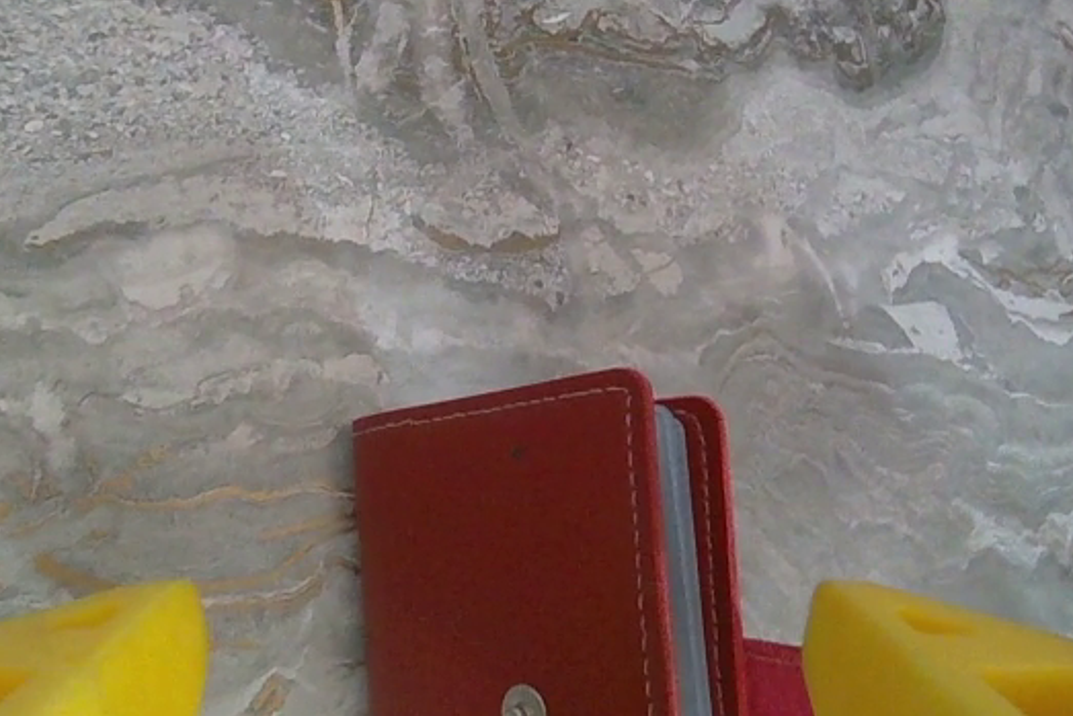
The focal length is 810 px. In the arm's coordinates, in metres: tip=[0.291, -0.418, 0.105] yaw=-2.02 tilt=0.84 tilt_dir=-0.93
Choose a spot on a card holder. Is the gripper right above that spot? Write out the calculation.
Card holder: pixel (515, 589)
Spot straight below the gripper: (318, 592)
Offset right in the image ≈ 0.020 m
Offset up in the image ≈ 0.002 m
Image right, in the arm's axes = (cos(yaw), sin(yaw)) = (cos(-2.02), sin(-2.02)) = (-0.434, -0.901)
Image up, in the arm's axes = (-sin(yaw), cos(yaw)) = (0.901, -0.434)
Move = offset right × image right + offset up × image up = 0.020 × (-0.434, -0.901) + 0.002 × (0.901, -0.434) = (-0.007, -0.019) m
Goal = tip + move = (0.291, -0.418) + (-0.007, -0.019) = (0.284, -0.437) m
Length of the move = √((-0.007)² + (-0.019)²) = 0.02025 m
Lined up (within 0.02 m)? 0.02025 ≥ 0.02, so no
